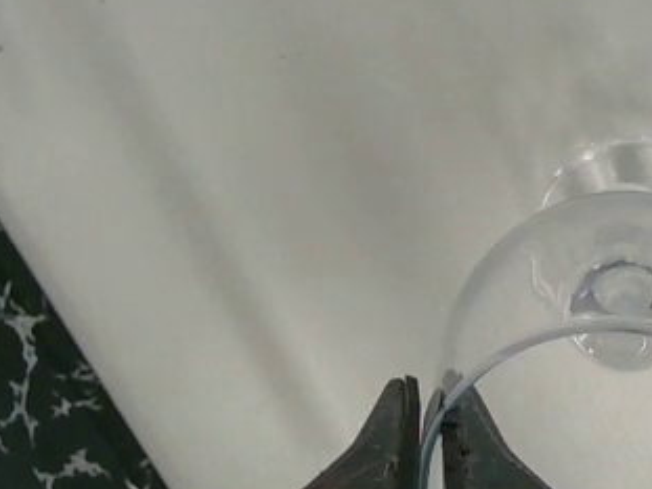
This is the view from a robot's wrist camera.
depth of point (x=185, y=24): 0.40 metres.
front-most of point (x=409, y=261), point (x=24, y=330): Point (x=409, y=261).
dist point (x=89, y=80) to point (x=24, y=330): 0.14 metres.
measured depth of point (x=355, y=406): 0.41 metres.
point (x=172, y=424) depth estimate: 0.46 metres.
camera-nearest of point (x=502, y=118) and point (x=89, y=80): Point (x=502, y=118).
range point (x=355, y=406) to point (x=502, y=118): 0.16 metres.
